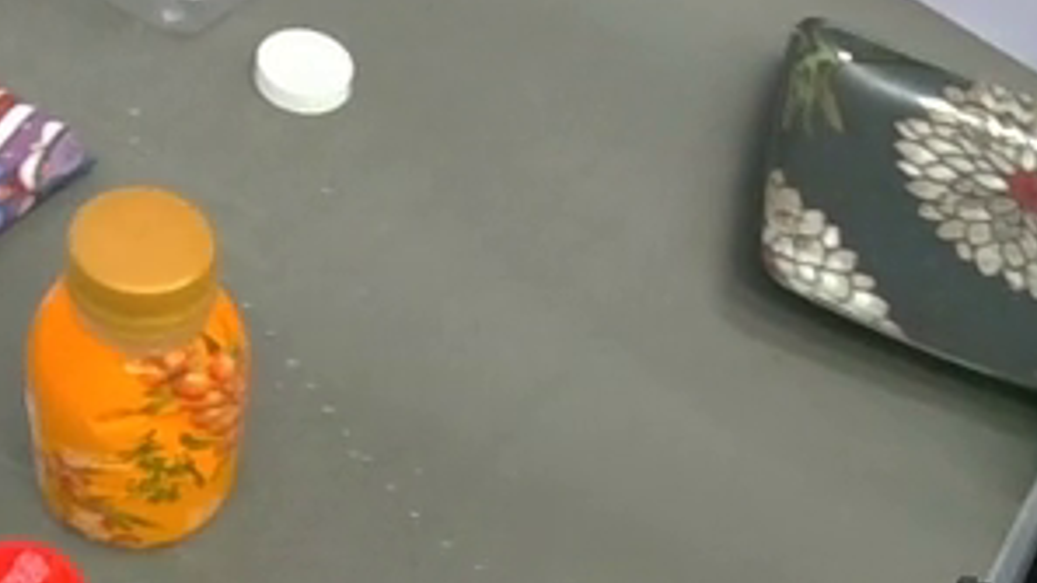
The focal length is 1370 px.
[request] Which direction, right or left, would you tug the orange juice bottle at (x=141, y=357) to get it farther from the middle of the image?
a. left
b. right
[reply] a
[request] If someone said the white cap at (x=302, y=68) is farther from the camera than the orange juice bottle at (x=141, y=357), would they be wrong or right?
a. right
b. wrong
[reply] a
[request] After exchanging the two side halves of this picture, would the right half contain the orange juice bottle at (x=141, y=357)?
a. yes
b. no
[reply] a
